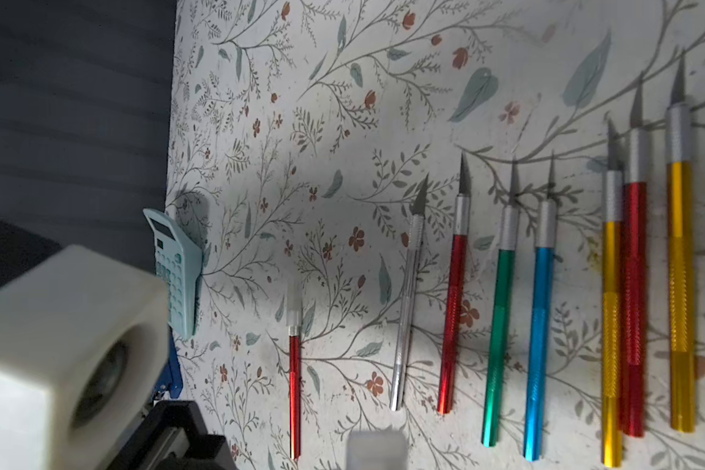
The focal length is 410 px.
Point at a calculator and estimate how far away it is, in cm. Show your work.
Location: (178, 254)
Opposite edges: (169, 217), (193, 333)
Size in pixels = √((193 - 169)² + (333 - 217)²) = 118 px
Real size ≈ 13.6 cm
Distance = focal length × real size / size in pixels = 410 × 13.6 / 118 = 47.3 cm
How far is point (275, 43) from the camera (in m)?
0.392
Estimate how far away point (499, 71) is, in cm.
21.8
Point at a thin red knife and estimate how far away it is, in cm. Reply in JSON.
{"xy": [464, 177], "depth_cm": 22.9}
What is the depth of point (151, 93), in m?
0.647
